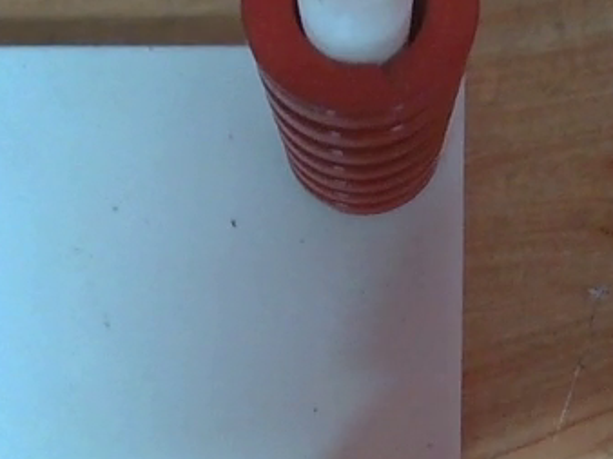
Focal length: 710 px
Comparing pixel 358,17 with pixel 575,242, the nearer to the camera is pixel 358,17.
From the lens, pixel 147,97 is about 14.6 cm away.
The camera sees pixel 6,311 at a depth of 14.0 cm.
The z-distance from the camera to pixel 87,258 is 14.0 cm.
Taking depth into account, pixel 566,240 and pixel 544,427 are 3.9 cm apart.
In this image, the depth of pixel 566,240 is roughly 14.7 cm.
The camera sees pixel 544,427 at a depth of 14.0 cm.
